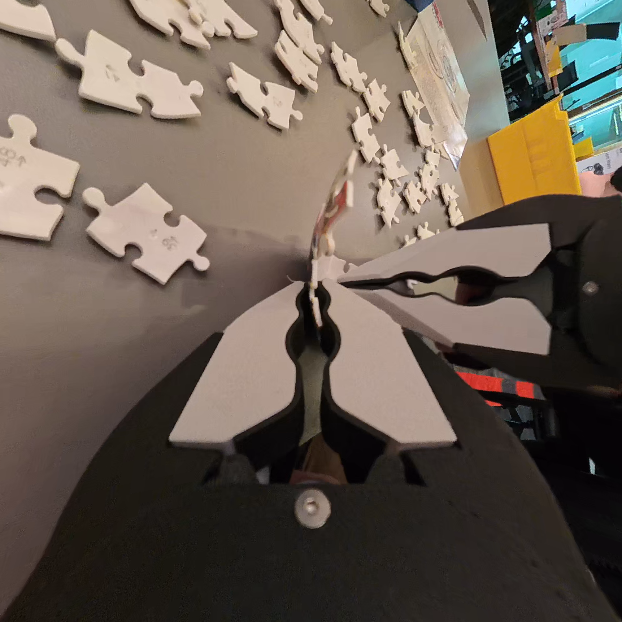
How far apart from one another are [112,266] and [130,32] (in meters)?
0.089

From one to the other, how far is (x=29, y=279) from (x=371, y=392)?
9.8 centimetres

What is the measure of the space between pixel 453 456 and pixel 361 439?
1.9 centimetres

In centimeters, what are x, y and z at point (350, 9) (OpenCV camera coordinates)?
(3.1, -23.5, 22.3)

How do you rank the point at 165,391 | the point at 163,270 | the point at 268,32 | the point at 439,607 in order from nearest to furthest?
the point at 439,607, the point at 165,391, the point at 163,270, the point at 268,32

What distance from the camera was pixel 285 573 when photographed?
43mm

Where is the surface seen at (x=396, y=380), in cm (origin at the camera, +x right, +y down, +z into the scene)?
(2.3, 1.9, 7.7)

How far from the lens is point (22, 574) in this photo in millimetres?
74

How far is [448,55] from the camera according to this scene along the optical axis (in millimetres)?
401

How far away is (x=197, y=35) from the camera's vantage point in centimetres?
12.2

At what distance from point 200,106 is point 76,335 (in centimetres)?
10.4

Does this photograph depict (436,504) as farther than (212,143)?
No

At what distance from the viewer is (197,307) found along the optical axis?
0.113m

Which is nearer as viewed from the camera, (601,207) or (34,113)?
(34,113)

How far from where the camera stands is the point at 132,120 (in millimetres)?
104

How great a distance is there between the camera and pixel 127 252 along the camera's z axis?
9.8cm

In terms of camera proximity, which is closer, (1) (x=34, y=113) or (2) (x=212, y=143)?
(1) (x=34, y=113)

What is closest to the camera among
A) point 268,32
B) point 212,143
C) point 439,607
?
point 439,607

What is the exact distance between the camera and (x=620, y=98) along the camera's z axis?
4.832 meters

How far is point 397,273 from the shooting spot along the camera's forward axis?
145 millimetres

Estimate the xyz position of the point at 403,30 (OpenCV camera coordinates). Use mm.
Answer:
(97, -292, 297)

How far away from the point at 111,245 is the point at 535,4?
3.482 m

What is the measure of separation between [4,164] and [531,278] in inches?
8.20
